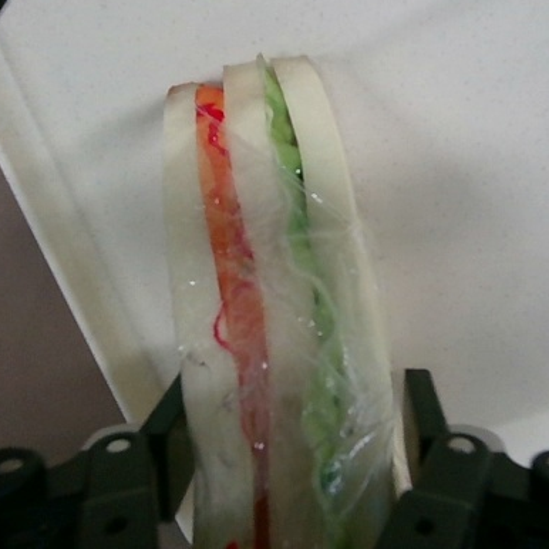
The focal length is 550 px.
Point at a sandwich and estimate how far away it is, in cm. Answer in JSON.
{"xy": [268, 279], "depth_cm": 12.7}
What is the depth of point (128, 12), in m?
0.169
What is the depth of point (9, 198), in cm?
19.2
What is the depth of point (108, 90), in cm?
17.6
